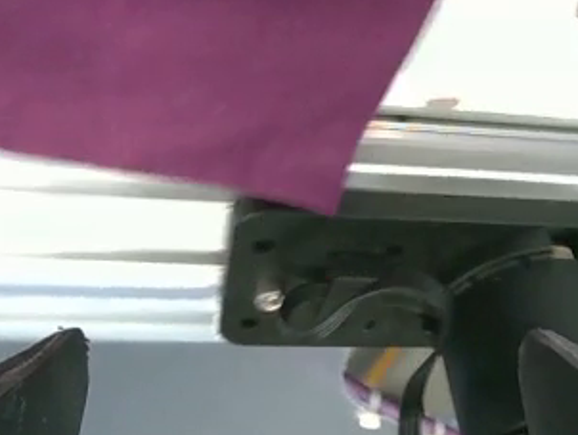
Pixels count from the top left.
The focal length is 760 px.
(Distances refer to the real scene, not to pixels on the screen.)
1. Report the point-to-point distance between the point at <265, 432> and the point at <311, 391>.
4.0 centimeters
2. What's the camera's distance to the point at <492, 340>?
21.6 centimeters
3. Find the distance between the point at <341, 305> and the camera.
25.5 centimeters
